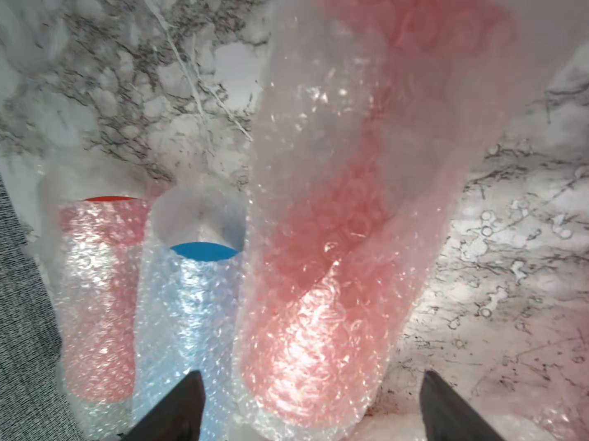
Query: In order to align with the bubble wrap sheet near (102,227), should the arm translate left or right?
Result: left
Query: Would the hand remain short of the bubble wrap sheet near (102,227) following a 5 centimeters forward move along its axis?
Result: yep
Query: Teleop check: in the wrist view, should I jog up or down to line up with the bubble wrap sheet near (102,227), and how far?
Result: up: 0.5 centimeters
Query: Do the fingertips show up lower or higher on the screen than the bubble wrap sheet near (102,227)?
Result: lower
